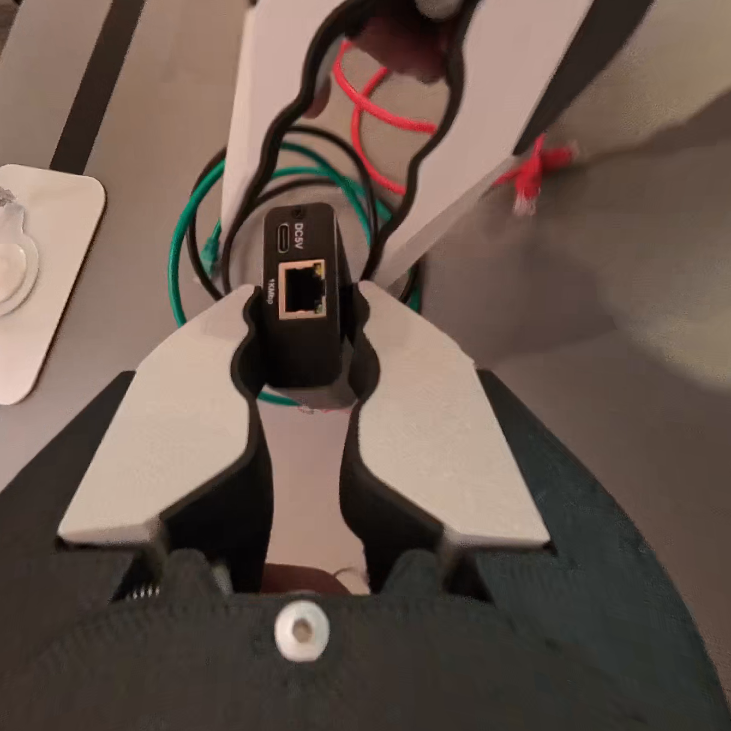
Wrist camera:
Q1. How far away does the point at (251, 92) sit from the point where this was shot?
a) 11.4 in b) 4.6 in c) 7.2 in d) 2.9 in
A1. b)

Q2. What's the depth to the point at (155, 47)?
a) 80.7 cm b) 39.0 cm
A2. b)

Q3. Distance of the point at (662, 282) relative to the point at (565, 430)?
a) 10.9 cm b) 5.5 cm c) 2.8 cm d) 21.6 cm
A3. a)

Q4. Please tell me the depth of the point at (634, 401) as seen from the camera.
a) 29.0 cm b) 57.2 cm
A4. a)

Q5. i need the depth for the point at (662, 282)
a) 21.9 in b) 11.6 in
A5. b)

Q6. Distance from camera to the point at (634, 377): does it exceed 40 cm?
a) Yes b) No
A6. b)

